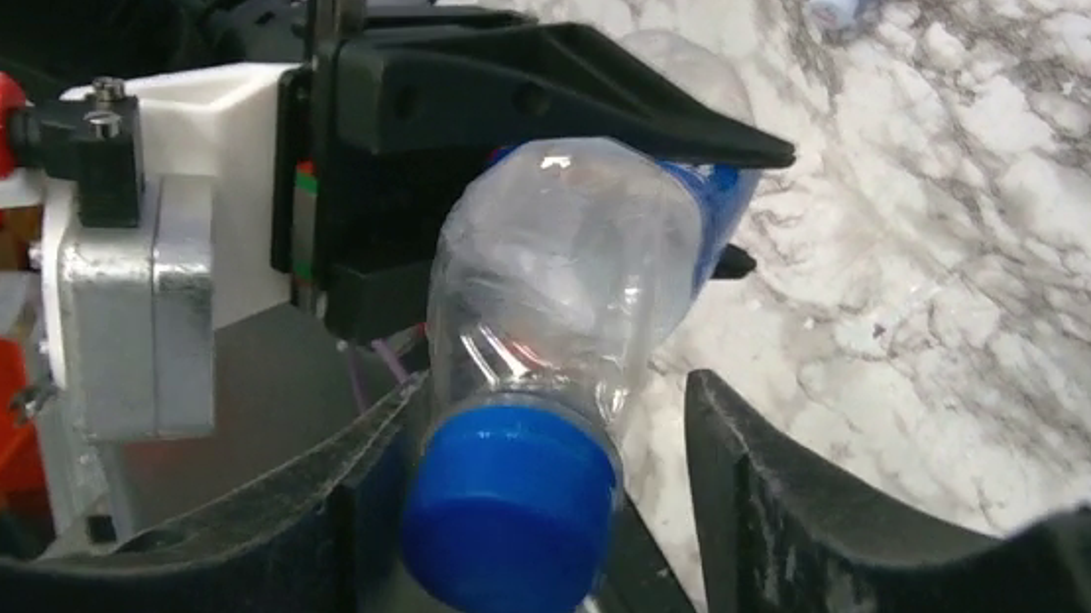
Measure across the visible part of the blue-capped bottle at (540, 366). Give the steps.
True span: about 4.1 cm
Endpoints: (429, 322), (632, 402)
Span in the image = sqrt((632 - 429)^2 + (402 - 322)^2) = 218 px
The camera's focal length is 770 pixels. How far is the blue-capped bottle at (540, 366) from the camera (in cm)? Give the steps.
Depth = focal length * true span / span in the image = 770 * 4.1 / 218 = 14.5 cm
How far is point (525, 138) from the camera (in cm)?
18.4
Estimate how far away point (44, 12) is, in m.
0.181
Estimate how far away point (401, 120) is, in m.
0.163
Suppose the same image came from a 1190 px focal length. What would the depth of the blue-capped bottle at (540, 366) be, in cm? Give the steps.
Depth = focal length * true span / span in the image = 1190 * 4.1 / 218 = 22.4 cm
